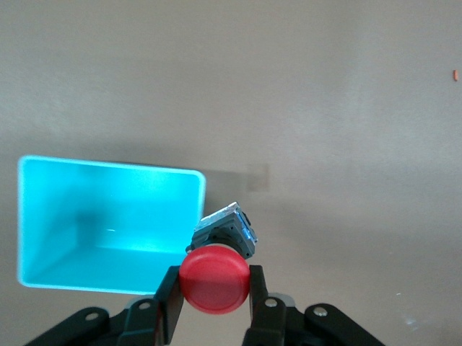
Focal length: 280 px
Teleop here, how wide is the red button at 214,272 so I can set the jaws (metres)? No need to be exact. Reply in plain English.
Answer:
To grasp the red button at 214,272, the gripper must open about 0.03 m.
